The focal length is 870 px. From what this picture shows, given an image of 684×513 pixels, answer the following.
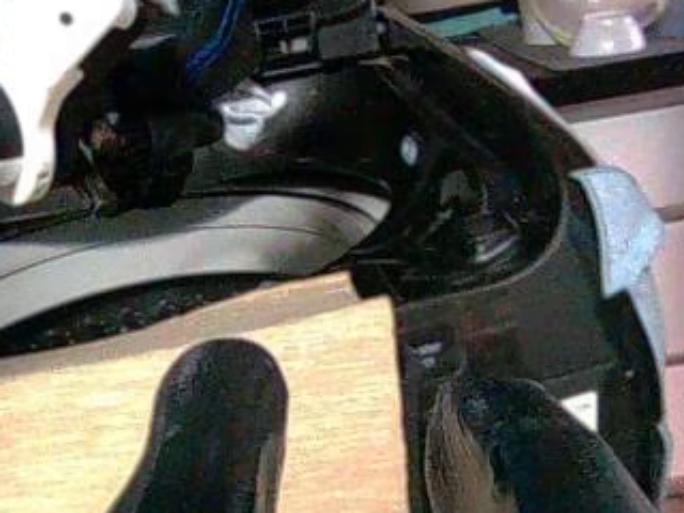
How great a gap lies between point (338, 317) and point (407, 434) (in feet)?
0.205

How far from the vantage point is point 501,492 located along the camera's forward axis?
7.7 centimetres

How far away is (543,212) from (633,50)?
2.481ft

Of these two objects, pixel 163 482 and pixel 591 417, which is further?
pixel 591 417

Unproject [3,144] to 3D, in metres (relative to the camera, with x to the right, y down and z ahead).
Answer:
(-0.140, -0.046, 0.351)

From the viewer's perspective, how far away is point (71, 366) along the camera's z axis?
338 millimetres

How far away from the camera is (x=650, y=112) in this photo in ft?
3.332

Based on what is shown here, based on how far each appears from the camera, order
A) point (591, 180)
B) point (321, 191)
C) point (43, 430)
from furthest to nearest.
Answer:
1. point (321, 191)
2. point (591, 180)
3. point (43, 430)

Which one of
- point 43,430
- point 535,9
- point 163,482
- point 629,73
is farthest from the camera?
point 535,9

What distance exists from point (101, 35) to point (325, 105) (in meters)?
0.360

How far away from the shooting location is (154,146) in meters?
0.453

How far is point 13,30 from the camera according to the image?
1.163ft

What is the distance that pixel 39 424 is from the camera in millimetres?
340

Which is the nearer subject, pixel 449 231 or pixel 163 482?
pixel 163 482

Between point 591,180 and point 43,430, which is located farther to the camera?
point 591,180

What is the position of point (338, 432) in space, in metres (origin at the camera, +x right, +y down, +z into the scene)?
(-0.002, 0.075, 0.366)

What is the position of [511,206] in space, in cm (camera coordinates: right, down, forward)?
(7.7, -2.3, 40.9)

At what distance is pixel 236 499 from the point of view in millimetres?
70

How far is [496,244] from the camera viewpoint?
0.396m

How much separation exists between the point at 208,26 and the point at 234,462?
1.389 feet

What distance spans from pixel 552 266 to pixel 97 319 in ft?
1.847

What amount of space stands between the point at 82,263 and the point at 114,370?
494 mm

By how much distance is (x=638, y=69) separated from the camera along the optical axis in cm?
100.9
